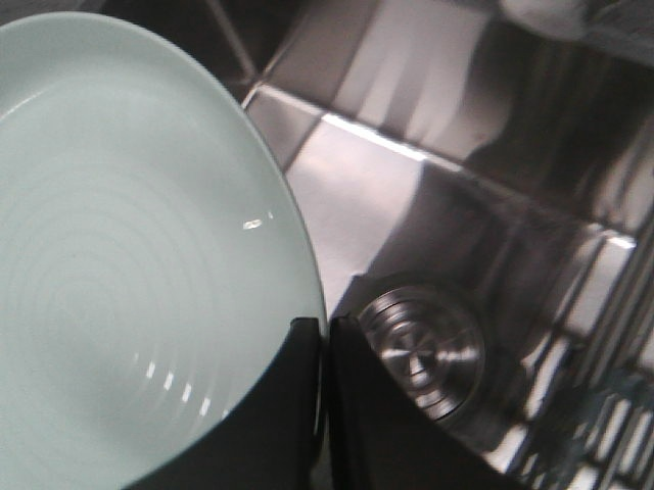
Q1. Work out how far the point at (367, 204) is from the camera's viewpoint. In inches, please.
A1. 18.6 inches from the camera.

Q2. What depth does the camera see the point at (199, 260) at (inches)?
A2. The camera is 5.9 inches from the point at (199, 260).

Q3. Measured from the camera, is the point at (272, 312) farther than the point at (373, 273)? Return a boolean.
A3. False

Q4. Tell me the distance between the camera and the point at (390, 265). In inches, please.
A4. It's 17.6 inches away.

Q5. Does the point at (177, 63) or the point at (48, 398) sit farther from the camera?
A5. It's the point at (48, 398).

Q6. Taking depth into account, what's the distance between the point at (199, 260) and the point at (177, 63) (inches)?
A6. About 2.2 inches apart.

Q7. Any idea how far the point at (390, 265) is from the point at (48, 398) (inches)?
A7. ~12.6 inches

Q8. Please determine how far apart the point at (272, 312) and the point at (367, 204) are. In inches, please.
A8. About 13.3 inches.

